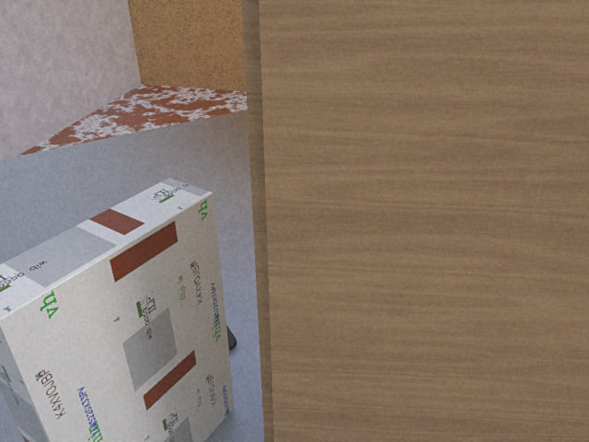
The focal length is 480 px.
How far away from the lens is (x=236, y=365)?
64.1cm

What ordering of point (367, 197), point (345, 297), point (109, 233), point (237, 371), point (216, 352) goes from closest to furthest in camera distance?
point (367, 197) < point (345, 297) < point (109, 233) < point (216, 352) < point (237, 371)

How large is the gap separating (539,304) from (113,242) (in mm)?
293

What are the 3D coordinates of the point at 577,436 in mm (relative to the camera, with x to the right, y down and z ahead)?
(205, 156, 350)

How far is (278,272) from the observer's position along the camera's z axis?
284 millimetres

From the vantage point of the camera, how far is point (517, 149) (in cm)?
23.7

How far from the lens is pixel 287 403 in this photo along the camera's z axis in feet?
1.136

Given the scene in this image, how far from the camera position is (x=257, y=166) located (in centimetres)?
25.3

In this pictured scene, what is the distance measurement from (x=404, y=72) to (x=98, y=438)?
0.369 meters

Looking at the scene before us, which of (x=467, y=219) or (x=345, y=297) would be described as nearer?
(x=467, y=219)

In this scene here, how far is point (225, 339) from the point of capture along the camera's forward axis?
0.521 m

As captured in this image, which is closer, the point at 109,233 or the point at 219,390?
the point at 109,233

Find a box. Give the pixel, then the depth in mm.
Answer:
(112, 325), 373 mm

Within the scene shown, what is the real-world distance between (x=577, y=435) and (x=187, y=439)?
1.204 ft

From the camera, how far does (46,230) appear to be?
921mm

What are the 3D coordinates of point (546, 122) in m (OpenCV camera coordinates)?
(0.120, -0.047, 0.230)

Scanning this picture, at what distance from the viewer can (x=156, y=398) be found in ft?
1.469

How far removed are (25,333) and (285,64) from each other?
238 mm
